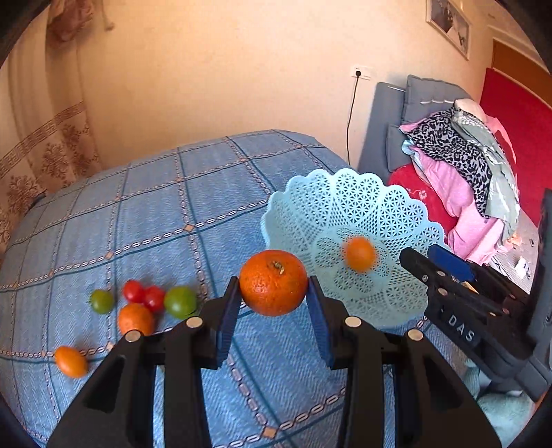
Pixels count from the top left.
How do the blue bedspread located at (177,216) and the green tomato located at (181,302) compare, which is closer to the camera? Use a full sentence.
Measured from the camera, the closer of the blue bedspread located at (177,216) and the green tomato located at (181,302) is the green tomato.
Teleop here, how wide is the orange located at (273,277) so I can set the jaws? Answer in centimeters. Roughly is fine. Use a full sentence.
A grasp on the orange located at (273,277) requires a jaw opening of about 4 cm.
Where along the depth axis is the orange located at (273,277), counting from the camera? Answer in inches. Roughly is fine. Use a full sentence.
Looking through the camera, the orange located at (273,277) is about 4 in away.
